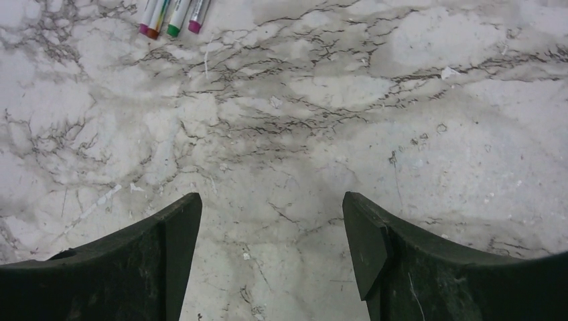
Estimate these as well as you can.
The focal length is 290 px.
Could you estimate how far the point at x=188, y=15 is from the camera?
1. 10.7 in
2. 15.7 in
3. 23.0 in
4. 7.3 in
1
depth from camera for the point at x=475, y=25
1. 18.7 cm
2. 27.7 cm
1
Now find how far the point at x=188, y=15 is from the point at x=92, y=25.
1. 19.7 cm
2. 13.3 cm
2
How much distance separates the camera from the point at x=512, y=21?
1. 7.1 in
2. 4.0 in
1
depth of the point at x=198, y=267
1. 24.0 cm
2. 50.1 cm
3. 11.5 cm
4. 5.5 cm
1
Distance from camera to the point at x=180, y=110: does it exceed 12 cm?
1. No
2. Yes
2
